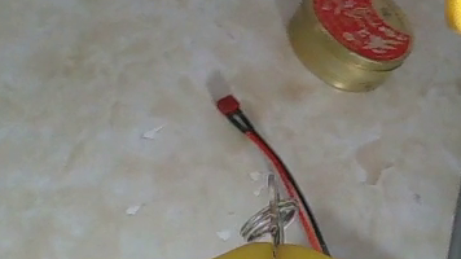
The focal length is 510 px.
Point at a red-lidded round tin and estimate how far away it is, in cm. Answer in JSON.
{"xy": [354, 29], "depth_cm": 40.3}
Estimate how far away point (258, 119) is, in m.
0.36
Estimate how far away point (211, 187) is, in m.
0.32
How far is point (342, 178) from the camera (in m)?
0.36
